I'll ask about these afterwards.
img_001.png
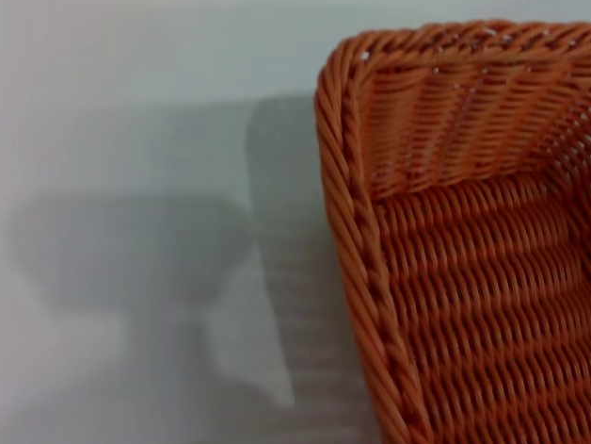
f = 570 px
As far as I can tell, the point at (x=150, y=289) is 13.0 inches from the camera.
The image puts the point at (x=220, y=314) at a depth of 13.2 inches.
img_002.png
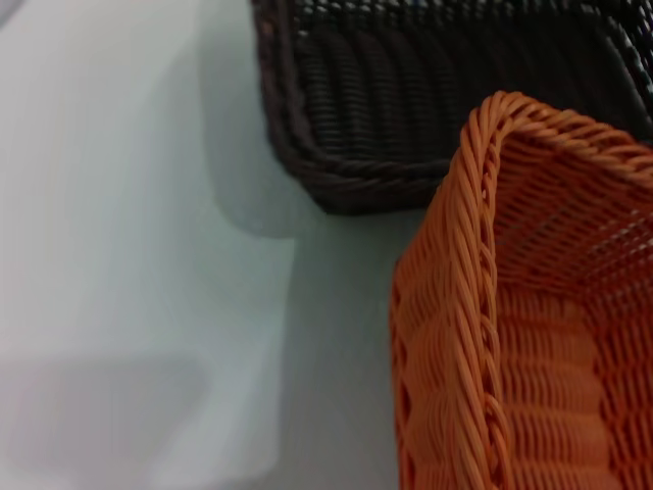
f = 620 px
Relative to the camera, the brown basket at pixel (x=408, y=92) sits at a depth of 16.7 inches.
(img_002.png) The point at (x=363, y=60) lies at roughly 16.8 inches from the camera.
